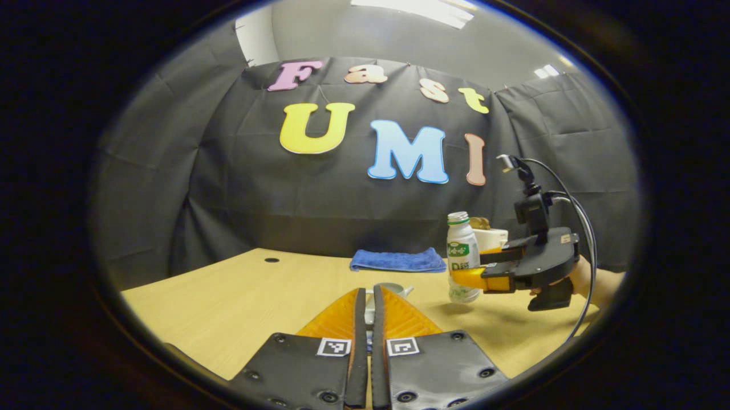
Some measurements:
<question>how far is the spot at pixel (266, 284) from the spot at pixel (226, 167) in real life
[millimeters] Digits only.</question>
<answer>648</answer>
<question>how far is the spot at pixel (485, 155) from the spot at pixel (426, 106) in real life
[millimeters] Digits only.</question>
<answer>442</answer>
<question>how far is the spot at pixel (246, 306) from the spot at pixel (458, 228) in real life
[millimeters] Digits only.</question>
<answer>435</answer>
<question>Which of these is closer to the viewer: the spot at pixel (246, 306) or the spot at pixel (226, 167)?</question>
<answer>spot at pixel (246, 306)</answer>
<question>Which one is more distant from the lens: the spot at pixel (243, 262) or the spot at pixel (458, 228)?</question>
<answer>spot at pixel (243, 262)</answer>
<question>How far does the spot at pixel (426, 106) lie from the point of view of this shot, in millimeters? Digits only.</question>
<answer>784</answer>
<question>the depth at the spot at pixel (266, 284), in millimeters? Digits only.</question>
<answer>396</answer>
